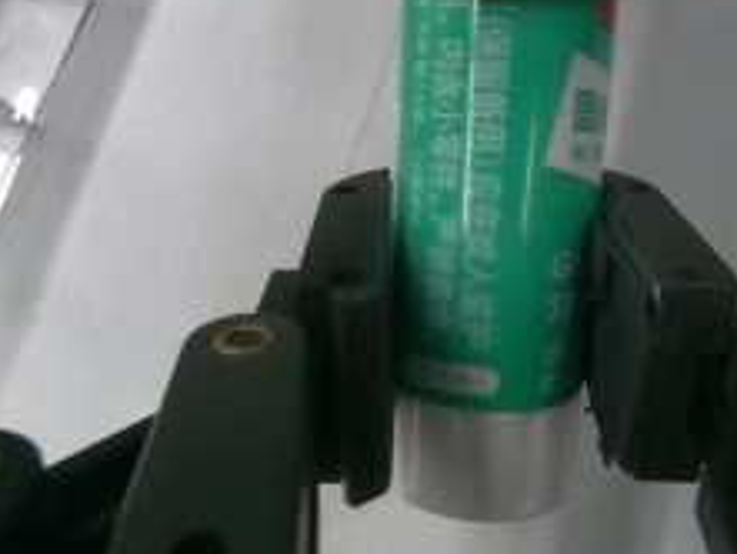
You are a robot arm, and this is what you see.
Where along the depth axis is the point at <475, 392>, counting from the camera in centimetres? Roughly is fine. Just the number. 8
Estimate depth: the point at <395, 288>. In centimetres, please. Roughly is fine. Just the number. 8
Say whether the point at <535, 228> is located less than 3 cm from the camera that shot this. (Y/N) N
